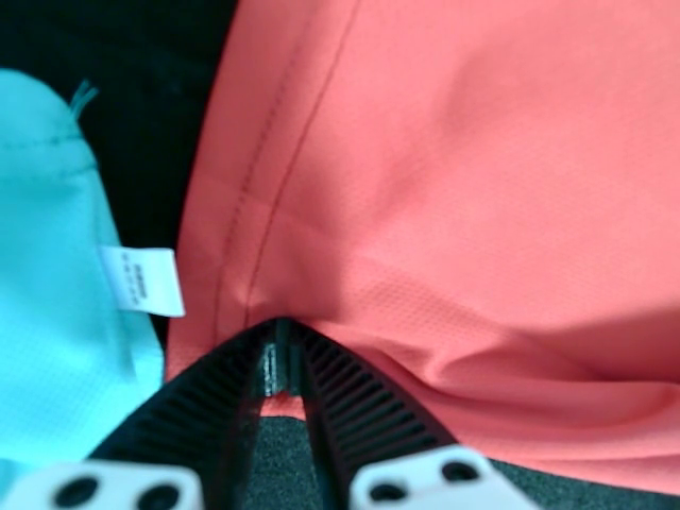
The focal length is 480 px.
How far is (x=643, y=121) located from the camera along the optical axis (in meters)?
0.115

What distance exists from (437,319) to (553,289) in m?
0.032

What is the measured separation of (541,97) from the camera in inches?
4.49

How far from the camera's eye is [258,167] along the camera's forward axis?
118 millimetres

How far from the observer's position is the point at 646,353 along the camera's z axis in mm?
140

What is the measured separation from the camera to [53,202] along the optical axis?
0.385 ft

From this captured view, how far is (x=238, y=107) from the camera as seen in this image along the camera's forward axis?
0.115 meters

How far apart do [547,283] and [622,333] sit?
0.029 metres

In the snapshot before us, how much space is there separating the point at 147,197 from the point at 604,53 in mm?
116

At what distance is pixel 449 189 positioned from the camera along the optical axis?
4.65 inches

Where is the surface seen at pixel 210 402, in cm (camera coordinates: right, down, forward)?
(-2.2, 2.9, 9.2)

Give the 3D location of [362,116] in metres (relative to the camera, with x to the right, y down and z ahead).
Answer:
(0.008, -0.031, 0.112)

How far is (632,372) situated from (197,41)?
15.0 centimetres

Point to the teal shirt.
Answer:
(43, 276)

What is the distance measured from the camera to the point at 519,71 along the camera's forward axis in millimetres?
113
